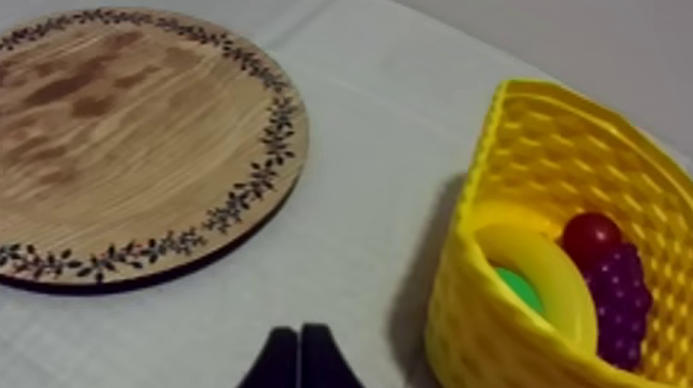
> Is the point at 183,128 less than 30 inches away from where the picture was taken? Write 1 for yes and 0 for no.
1
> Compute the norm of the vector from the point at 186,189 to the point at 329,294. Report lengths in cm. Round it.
Approximately 11 centimetres
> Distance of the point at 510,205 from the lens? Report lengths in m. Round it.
Approximately 0.41 metres
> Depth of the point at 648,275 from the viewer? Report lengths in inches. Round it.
Approximately 14 inches
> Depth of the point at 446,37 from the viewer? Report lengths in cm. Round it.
Approximately 60 centimetres
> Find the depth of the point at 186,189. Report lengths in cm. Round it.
Approximately 35 centimetres
